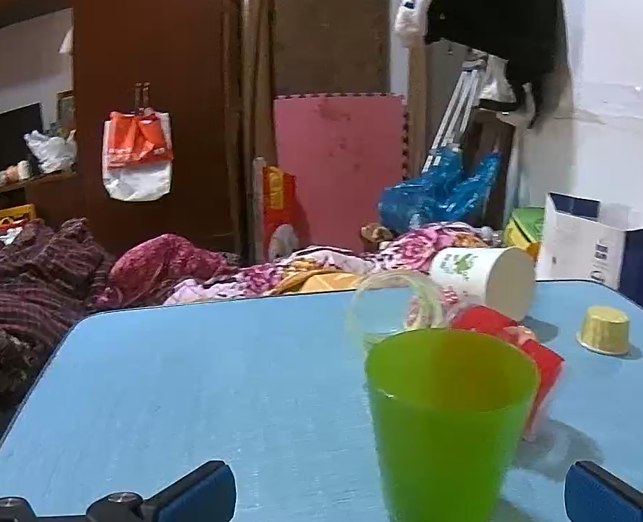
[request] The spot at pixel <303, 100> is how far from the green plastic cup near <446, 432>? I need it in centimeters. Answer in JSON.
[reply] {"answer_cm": 284.4}
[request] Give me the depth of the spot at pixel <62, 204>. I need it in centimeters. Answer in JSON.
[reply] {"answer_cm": 248.3}
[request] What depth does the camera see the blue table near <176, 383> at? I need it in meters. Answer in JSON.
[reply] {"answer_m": 0.364}
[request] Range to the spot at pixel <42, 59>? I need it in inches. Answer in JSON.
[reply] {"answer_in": 106.2}
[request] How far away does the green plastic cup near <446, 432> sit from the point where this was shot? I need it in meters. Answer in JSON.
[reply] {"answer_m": 0.185}
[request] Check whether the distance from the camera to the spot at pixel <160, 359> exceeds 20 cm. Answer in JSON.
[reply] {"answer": true}
